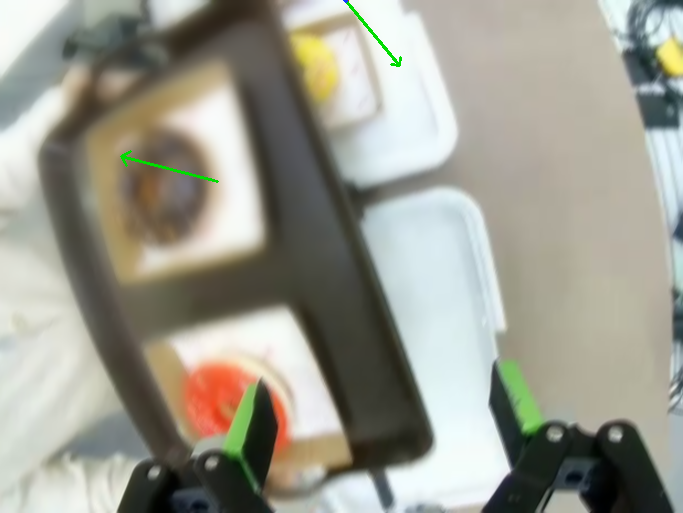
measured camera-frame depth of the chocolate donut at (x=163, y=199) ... 261 mm
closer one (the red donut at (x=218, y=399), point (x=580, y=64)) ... the red donut at (x=218, y=399)
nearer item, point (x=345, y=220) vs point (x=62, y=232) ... point (x=345, y=220)
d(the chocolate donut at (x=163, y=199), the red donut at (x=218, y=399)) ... 161 mm
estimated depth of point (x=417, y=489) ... 528 mm
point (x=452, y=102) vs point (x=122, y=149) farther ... point (x=452, y=102)
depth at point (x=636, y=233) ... 400 mm
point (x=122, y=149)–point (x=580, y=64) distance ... 489 mm
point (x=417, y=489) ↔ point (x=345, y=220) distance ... 477 mm
